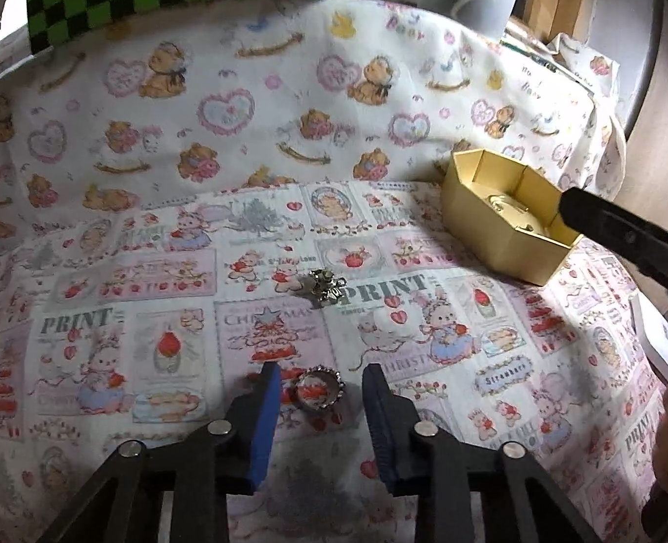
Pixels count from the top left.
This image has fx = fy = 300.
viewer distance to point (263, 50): 138 millimetres
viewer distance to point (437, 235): 204 millimetres
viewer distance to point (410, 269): 176 millimetres
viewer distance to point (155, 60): 118 millimetres
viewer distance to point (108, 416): 92 millimetres
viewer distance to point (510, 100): 195 millimetres
